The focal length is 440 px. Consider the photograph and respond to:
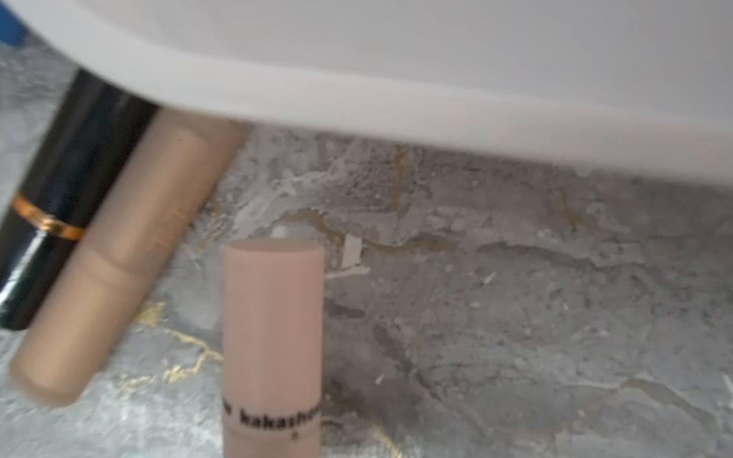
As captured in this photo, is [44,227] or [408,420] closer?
[44,227]

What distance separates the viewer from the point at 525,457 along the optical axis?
5.06 inches

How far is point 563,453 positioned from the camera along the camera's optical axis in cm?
12.9

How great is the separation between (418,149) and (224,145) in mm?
50

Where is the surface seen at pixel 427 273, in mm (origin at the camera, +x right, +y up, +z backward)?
(15, -11, -123)

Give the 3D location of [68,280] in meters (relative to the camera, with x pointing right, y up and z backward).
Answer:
(-0.073, -0.012, -0.095)

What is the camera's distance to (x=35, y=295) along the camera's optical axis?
0.319 ft

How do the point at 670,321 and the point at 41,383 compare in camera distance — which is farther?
the point at 670,321

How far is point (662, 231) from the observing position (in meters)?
0.13

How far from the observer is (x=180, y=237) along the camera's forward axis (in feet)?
0.35

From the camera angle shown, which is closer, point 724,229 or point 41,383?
point 41,383

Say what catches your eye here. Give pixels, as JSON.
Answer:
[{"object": "empty storage box", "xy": [419, 41]}, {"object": "pink lipstick", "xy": [271, 341]}]

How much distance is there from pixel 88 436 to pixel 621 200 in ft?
0.52

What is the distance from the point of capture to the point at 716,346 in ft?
0.43

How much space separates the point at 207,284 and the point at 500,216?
8.0 centimetres

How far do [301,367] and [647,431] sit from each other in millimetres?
105

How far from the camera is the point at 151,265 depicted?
0.10 meters

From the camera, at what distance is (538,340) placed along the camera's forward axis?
12.7 cm
